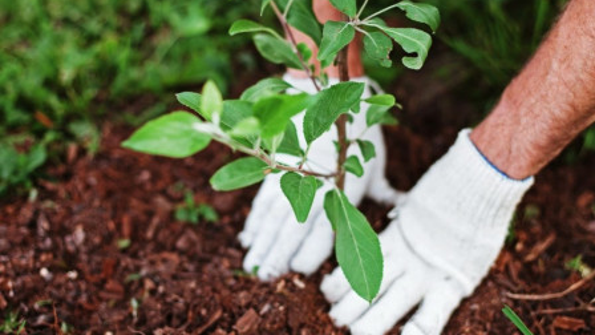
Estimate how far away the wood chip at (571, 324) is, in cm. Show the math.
Opposite edges: (552, 320), (586, 326)
Physical size ≈ 3.1 cm
Size in pixels = √((586 - 552)² + (326 - 320)²) = 35 px
Focal length ≈ 1110 px
Distance = focal length × physical size / size in pixels = 1110 × 3.1 / 35 = 98.3 cm
